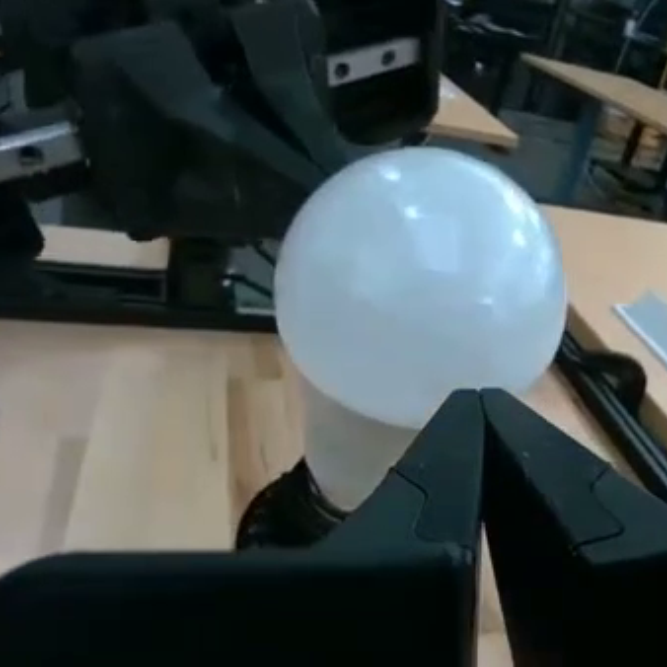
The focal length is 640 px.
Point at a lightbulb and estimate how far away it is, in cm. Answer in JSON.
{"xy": [421, 293], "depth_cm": 10.7}
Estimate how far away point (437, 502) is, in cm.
6.7
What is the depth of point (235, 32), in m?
0.179
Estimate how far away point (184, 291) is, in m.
0.563
